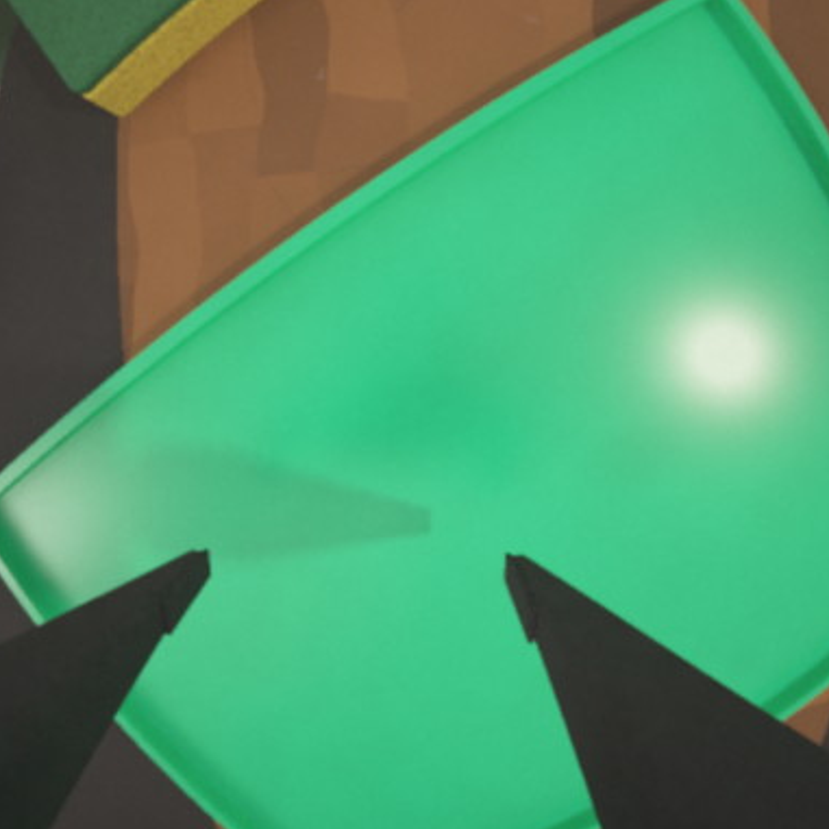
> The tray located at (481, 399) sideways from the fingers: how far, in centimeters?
Right: 3.3 centimeters.
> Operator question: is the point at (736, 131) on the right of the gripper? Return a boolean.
True
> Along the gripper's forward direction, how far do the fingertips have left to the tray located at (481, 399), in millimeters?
About 30 millimeters.
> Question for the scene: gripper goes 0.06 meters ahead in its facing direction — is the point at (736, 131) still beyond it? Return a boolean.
False
